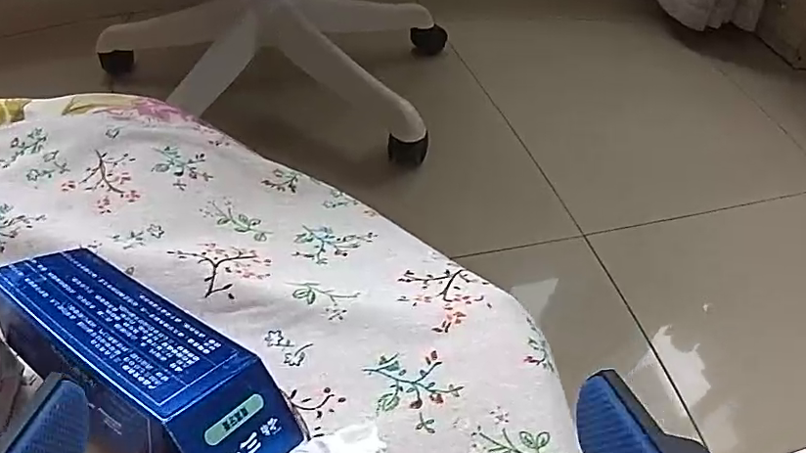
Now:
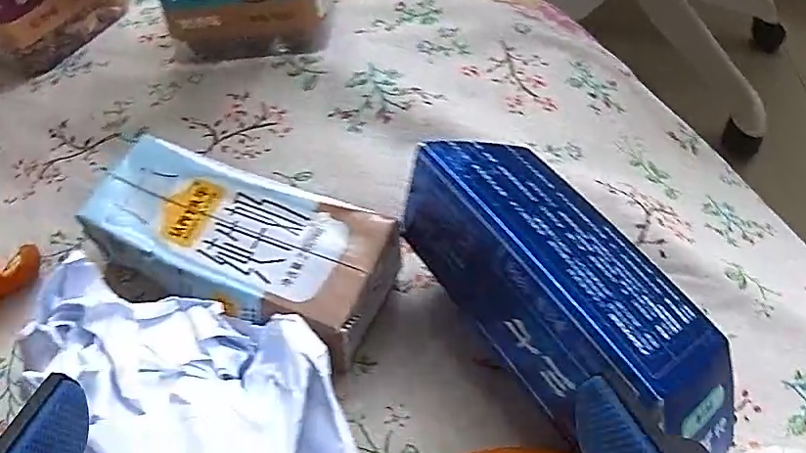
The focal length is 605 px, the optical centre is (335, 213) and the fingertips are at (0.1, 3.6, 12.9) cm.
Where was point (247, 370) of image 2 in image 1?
out of view
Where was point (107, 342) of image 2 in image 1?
out of view
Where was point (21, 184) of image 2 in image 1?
out of view
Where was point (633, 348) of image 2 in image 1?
[141, 387]
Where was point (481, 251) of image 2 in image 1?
[39, 343]
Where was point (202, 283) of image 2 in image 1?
out of view
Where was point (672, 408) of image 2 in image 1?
[184, 425]
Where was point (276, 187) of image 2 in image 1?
out of view
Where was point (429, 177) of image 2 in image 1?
out of view
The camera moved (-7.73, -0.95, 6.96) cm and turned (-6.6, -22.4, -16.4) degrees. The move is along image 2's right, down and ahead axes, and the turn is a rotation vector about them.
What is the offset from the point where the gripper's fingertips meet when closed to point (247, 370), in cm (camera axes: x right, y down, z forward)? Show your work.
Match in image 1: out of view, so can't triangulate
Depth by eye: about 15.6 cm
Right of the camera: about -2.4 cm
Down from the camera: about 4.2 cm
Offset = (right, down, depth) - fingertips = (-2.4, 4.2, 15.6) - (0.1, 3.6, 12.9) = (-2.5, 0.6, 2.7) cm
Between the fingers? no
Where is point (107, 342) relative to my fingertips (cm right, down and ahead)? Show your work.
Match in image 1: out of view, so can't triangulate
Depth by eye: about 13.9 cm
Right of the camera: about -5.6 cm
Down from the camera: about 3.2 cm
Offset = (right, down, depth) - fingertips = (-5.6, 3.2, 13.9) - (0.1, 3.6, 12.9) = (-5.7, -0.4, 1.0) cm
Between the fingers? no
